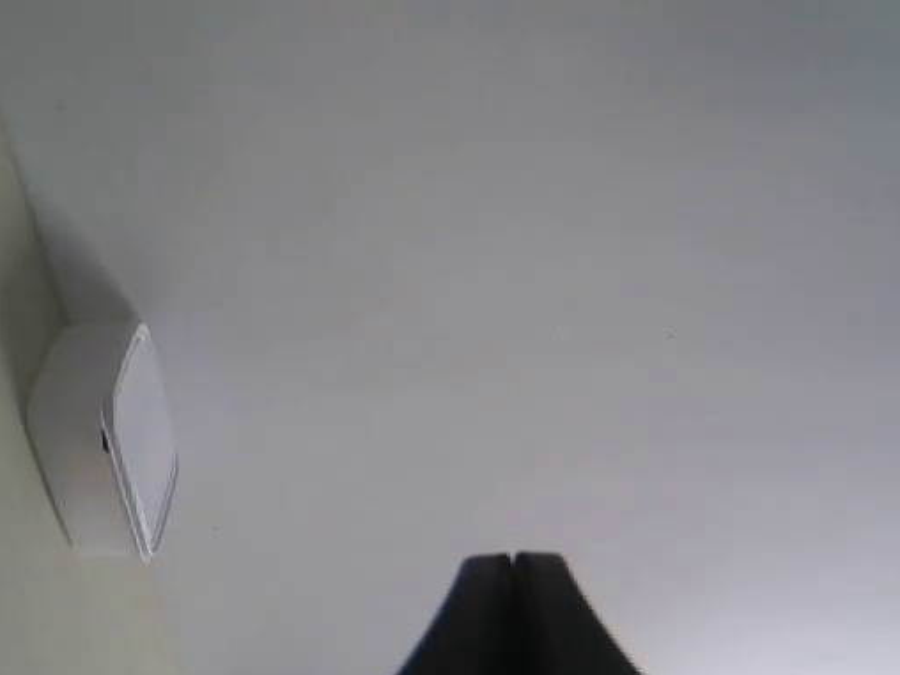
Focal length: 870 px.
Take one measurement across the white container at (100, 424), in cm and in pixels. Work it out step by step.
Actual size ~ 19.2 cm
Opposite edges: (79, 324), (126, 553)
Size in the image = sqrt((126 - 79)**2 + (553 - 324)**2) = 234 px
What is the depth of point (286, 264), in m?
0.72
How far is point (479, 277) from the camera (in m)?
0.74
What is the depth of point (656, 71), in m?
0.64
